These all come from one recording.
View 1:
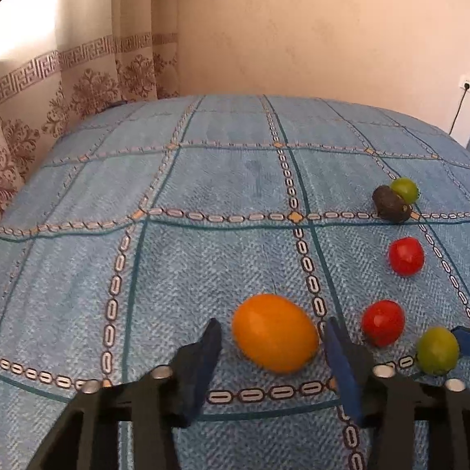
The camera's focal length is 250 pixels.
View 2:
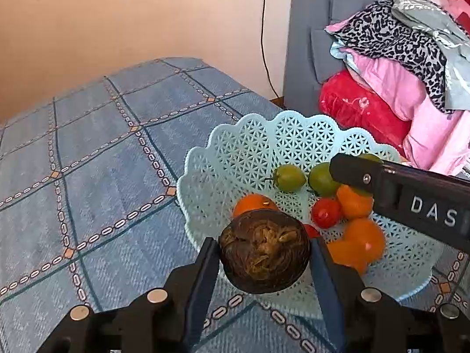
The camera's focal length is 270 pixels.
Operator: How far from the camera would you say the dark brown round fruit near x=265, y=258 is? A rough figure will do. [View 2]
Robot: 101 mm.
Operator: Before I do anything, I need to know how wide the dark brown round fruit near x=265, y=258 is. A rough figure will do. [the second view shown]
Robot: 39 mm.
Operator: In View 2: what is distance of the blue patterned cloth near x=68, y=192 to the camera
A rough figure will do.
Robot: 252 mm.
